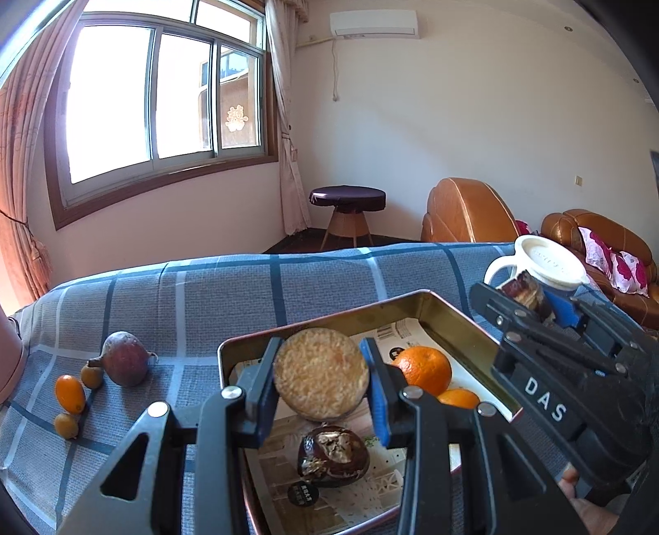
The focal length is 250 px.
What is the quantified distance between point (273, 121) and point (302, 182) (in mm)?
710

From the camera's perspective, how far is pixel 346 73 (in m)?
1.725

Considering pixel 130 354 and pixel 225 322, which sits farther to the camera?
pixel 225 322

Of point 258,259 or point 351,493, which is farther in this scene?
point 258,259

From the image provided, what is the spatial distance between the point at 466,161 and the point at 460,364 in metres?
2.297

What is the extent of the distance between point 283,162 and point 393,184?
101.8cm

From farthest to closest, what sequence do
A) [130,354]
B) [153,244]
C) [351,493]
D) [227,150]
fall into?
1. [227,150]
2. [153,244]
3. [130,354]
4. [351,493]

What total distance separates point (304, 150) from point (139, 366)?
2448mm

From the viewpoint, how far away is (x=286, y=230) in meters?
2.335

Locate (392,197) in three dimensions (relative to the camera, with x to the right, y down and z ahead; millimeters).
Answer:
(658, -787, 2213)

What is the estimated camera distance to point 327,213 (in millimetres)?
2386

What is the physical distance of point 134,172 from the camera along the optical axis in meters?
0.903

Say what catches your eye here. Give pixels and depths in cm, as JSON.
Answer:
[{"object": "reddish round fruit", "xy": [125, 359], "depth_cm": 15.9}, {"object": "metal tray", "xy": [457, 319], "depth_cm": 20.0}, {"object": "dark split fruit", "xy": [333, 456], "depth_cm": 11.6}]

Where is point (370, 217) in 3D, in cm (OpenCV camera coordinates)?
(47.5, -62.0, 237.2)

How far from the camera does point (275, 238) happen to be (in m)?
2.232

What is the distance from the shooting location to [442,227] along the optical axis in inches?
54.06

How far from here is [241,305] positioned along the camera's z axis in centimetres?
24.0

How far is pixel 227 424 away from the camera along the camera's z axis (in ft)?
0.205
